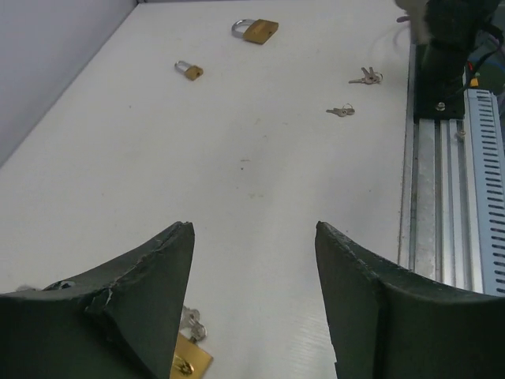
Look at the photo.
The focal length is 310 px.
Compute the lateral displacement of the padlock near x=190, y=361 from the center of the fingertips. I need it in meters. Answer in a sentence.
Relative to the jaws, the side-to-side position of the padlock near x=190, y=361 is 0.068 m left.
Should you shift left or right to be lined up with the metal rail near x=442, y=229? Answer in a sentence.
To line up with the metal rail near x=442, y=229, the gripper must shift right.
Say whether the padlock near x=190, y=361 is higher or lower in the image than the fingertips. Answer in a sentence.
In the image, the padlock near x=190, y=361 appears lower than the fingertips.
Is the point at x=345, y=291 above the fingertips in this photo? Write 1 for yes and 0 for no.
0.
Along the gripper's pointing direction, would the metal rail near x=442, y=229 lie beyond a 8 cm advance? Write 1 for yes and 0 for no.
1
